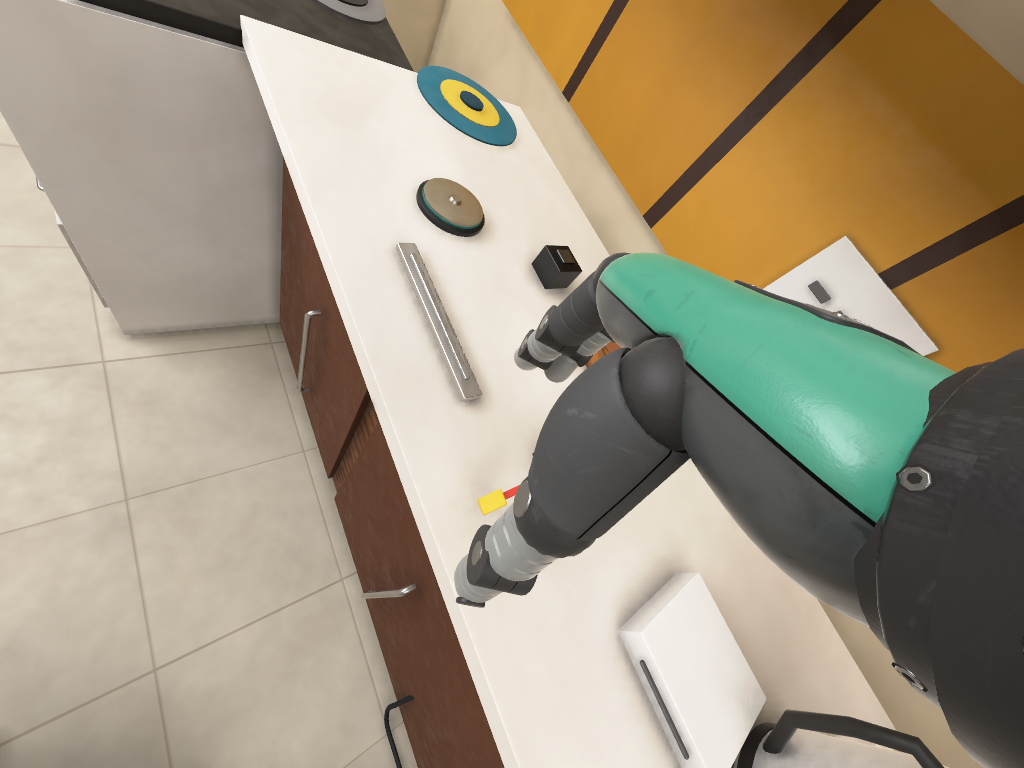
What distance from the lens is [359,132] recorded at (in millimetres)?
636

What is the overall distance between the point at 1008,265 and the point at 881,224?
192mm

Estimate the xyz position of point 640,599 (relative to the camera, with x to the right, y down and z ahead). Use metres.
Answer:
(0.169, 0.283, 0.494)

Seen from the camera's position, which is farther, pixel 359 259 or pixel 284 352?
pixel 284 352

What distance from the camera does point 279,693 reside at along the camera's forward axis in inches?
36.17

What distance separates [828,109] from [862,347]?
1.073 metres

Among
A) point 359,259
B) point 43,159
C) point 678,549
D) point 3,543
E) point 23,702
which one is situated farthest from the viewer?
point 3,543

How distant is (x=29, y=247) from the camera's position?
1.073 m

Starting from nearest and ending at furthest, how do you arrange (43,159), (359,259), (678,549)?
1. (359,259)
2. (678,549)
3. (43,159)

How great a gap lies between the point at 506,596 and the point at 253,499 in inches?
38.61

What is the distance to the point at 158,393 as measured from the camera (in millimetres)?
1067

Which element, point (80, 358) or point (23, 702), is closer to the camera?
point (23, 702)

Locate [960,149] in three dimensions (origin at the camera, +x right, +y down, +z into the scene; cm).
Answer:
(78.1, -40.8, 65.5)

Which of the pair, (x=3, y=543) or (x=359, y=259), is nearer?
(x=359, y=259)

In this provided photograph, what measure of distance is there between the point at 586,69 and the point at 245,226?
109.9 centimetres

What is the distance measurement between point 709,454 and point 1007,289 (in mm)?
1003

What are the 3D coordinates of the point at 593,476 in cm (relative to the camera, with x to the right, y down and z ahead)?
(2.2, 2.5, 10.2)

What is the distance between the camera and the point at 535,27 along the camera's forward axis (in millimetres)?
1290

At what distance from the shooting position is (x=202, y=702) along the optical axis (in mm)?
853

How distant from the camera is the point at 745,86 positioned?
2.860 feet

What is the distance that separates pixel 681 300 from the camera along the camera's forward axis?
9.9cm

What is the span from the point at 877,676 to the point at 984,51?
4.387 ft

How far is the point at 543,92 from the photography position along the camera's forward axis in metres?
1.400
